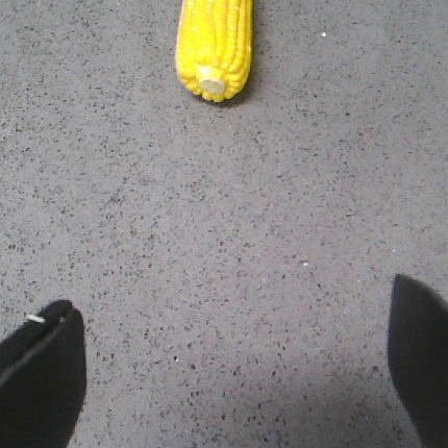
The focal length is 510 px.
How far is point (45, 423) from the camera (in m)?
0.095
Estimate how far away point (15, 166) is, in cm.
33.1
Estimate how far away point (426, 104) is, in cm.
36.7
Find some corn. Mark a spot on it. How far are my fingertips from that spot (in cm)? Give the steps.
Where the fingertips would meet: at (243, 333), depth ≈ 11.7 cm
Corn: at (214, 26), depth ≈ 33.8 cm
Forward = object depth − fingertip depth = 33.8 − 11.7 = 22.1 cm
Right of the fingertips ≈ -1.4 cm
Down from the fingertips ≈ -14.1 cm
Straight-line distance = √(forward² + right² + down²) = √(22.1² + (-1.4)² + (-14.1)²) = 26.3 cm
